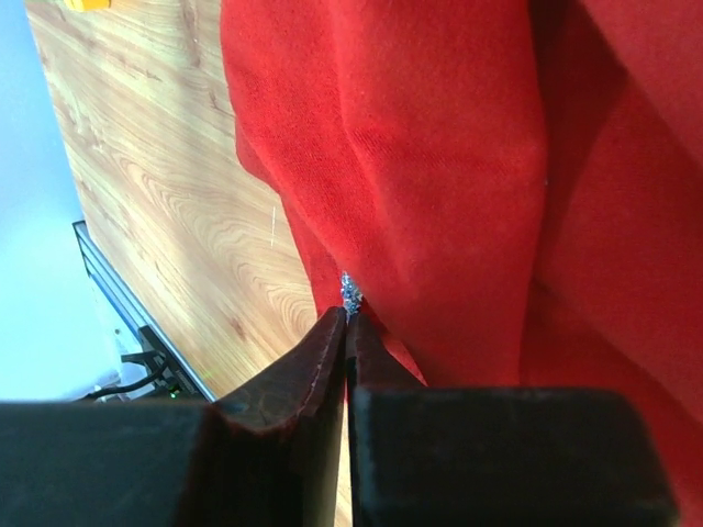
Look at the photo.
Which object, pixel (84, 469) or pixel (4, 135), has more distance to the camera?
pixel (4, 135)

Okay, pixel (221, 329) versus pixel (654, 301): which one's closer to the camera?
pixel (654, 301)

Does the camera see pixel (68, 307) from a shorter distance than pixel (37, 200)?
no

